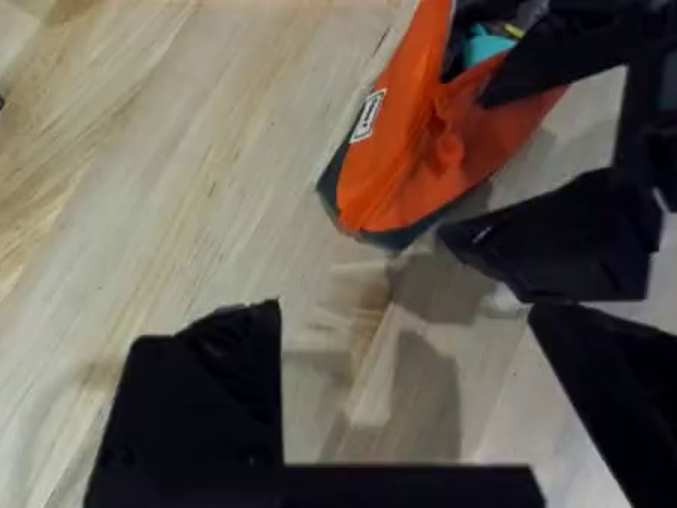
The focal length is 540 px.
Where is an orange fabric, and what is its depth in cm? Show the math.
Location: (443, 142)
Edge pixels: (349, 228), (479, 64)
Span in the image = √((479 − 349)² + (228 − 64)²) = 209 px
Actual span ≈ 12.1 cm
Distance from the camera = focal length × actual span / span in the image = 540 × 12.1 / 209 = 31.3 cm
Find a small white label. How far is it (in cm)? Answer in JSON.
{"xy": [372, 102], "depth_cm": 36.4}
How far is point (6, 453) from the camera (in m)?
0.336
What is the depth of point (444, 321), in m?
0.372
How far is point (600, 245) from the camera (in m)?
0.216
